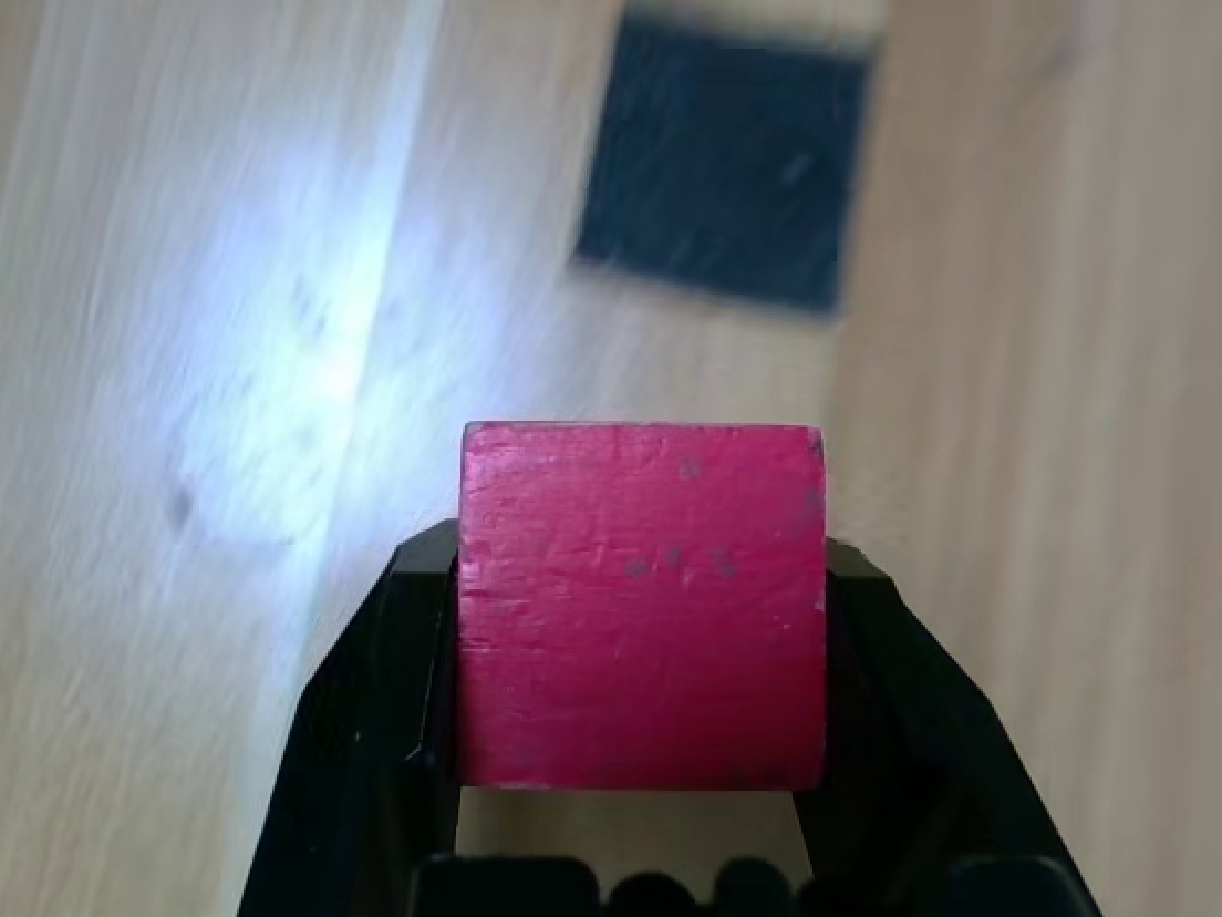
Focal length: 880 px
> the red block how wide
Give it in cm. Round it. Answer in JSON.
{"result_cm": 4}
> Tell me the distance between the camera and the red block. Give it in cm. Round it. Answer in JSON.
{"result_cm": 10}
